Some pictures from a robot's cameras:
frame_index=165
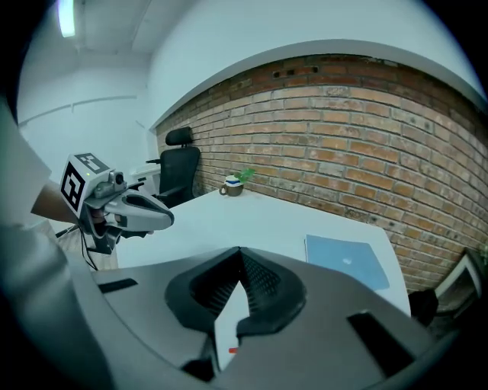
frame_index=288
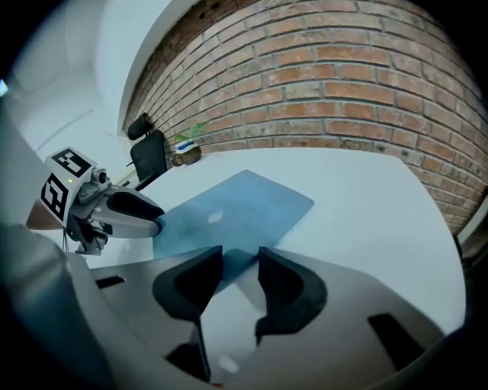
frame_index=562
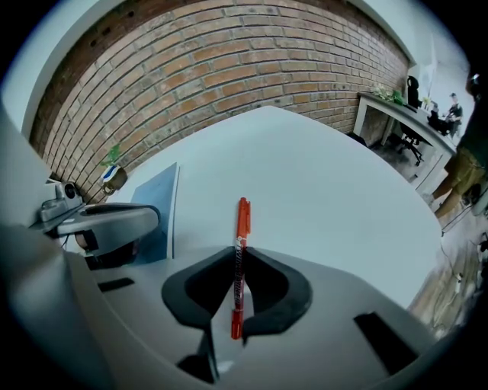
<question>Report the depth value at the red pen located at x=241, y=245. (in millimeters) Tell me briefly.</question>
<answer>About 116 mm.</answer>
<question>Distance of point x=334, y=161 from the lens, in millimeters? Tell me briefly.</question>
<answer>About 152 mm.</answer>
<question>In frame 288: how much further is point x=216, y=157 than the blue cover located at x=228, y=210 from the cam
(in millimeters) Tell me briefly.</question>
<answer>Around 269 mm deeper.</answer>
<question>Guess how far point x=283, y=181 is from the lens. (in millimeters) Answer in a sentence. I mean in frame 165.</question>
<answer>I'd say 608 mm.</answer>
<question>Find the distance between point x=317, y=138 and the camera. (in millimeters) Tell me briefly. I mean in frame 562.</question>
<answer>About 194 mm from the camera.</answer>
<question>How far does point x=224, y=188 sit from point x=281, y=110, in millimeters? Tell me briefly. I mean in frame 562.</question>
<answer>Somewhere around 363 mm.</answer>
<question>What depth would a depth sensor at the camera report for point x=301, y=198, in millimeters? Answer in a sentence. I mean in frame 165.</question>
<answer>It's 569 mm away.</answer>
